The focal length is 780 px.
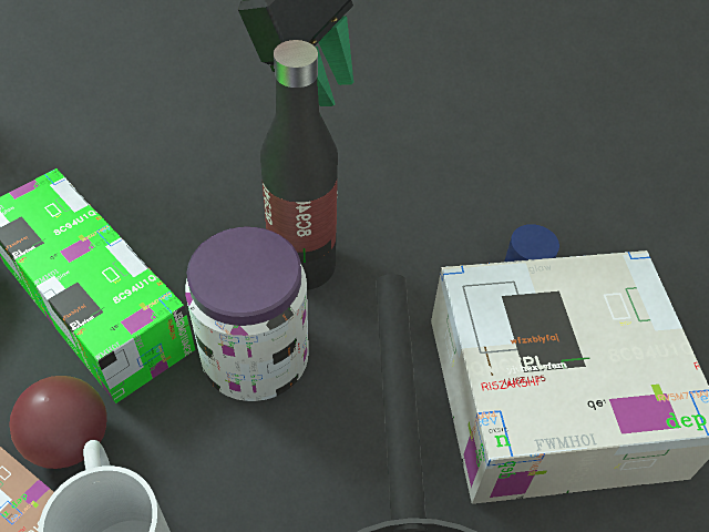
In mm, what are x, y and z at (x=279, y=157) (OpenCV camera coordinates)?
(-55, -80, 581)

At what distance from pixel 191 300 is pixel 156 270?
15.9cm

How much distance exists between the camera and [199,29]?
0.926 m

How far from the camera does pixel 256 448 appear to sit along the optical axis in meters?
0.603

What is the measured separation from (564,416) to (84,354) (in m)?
0.361

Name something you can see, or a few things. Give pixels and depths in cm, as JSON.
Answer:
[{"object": "mug", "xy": [102, 500], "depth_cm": 52.5}, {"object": "jar", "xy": [248, 313], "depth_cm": 53.4}, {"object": "box", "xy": [568, 376], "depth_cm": 56.1}]

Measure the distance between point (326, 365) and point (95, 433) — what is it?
18.8 centimetres

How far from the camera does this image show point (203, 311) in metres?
0.547

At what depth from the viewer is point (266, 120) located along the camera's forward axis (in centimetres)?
83.2

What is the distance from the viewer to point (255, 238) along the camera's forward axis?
57.4 centimetres

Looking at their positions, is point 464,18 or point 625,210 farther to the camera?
point 464,18

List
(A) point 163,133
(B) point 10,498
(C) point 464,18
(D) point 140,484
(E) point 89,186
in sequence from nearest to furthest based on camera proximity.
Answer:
(D) point 140,484 < (B) point 10,498 < (E) point 89,186 < (A) point 163,133 < (C) point 464,18

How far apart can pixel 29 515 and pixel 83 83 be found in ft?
1.615

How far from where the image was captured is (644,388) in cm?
55.7

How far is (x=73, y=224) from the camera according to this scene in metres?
0.650

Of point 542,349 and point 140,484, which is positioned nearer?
point 140,484

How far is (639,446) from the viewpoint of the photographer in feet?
1.748

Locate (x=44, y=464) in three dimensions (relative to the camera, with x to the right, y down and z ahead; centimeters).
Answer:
(-21.9, 14.1, 55.6)
